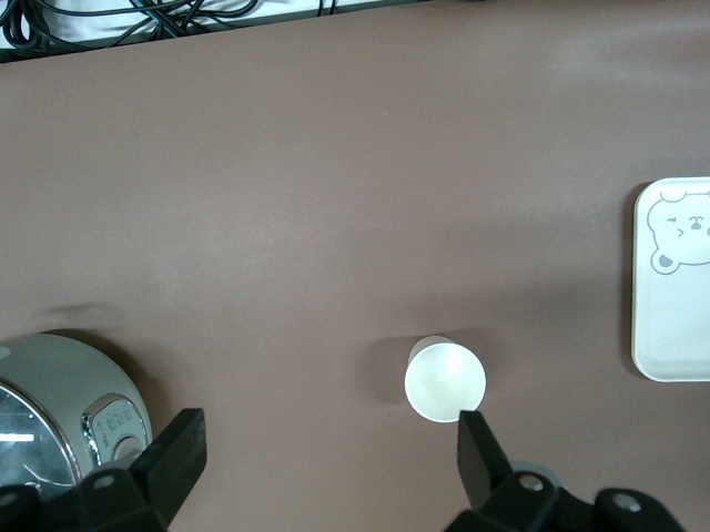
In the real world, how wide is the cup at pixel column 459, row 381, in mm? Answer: 79 millimetres
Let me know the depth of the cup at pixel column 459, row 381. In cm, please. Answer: 44.1 centimetres
